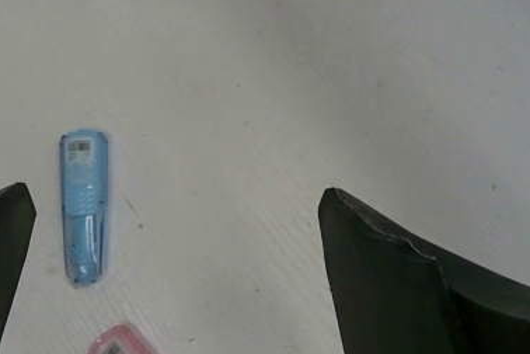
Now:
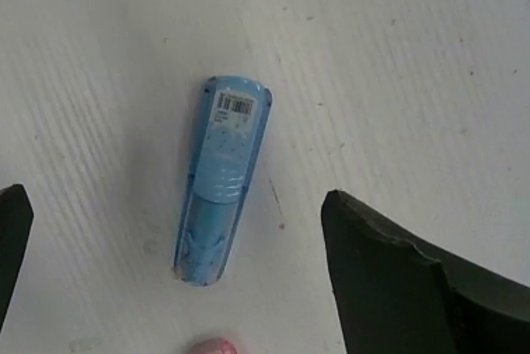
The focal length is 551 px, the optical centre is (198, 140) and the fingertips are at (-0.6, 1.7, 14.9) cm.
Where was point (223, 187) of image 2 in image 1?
[83, 204]
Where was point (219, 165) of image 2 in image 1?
[77, 189]
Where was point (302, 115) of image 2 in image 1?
[134, 145]
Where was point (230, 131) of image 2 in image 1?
[80, 164]
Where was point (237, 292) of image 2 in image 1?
[120, 283]
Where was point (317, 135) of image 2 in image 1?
[149, 156]
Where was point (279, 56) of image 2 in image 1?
[109, 113]
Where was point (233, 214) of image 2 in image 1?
[97, 222]
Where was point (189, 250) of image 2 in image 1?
[73, 256]
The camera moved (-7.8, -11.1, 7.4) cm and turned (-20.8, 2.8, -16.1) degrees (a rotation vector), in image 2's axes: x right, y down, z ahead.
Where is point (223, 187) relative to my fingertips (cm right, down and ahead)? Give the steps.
In image 1: (83, 204)
Lens distortion: small
Corrected for the turn = (83, 204) rotated by (20.8, -2.8, 16.1) degrees = (65, -38)
Shift in y = -38 - 187 = -225 px
Pixels from centre = -38 - 140 = -178 px
Depth = (focal length × move down - pixels from centre × move ahead) / shift = (551 × (-11.1) - (-178) × 7.4) / (-225) = (-6116.1 - (-1317.2)) / (-225) = -4798.9 / (-225) = 21.3 cm
Right of the camera = (x - centre x) × depth / focal length = (223 - 198) × 21.3 / 551 = 1.0 cm
Down from the camera = (y - centre y) × depth / focal length = (187 - 140) × 21.3 / 551 = 1.8 cm
From the fingertips = (right, down, depth) - fingertips = (1.0, 1.8, 21.3) - (-0.6, 1.7, 14.9) = (1.6, 0.1, 6.4) cm
Between the fingers? no
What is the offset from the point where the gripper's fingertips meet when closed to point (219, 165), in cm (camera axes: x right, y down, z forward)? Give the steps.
In image 1: (77, 189)
Lens distortion: small
Corrected for the turn = (77, 189) rotated by (20.8, -2.8, 16.1) degrees = (62, -56)
Shift in y = -56 - 165 = -221 px
Pixels from centre = -56 - 140 = -196 px
Depth = (focal length × move down - pixels from centre × move ahead) / shift = (551 × (-11.1) - (-196) × 7.4) / (-221) = (-6116.1 - (-1450.4)) / (-221) = -4665.7 / (-221) = 21.1 cm
Right of the camera = (x - centre x) × depth / focal length = (219 - 198) × 21.1 / 551 = 0.8 cm
Down from the camera = (y - centre y) × depth / focal length = (165 - 140) × 21.1 / 551 = 1.0 cm
From the fingertips = (right, down, depth) - fingertips = (0.8, 1.0, 21.1) - (-0.6, 1.7, 14.9) = (1.4, -0.7, 6.2) cm
Between the fingers? no
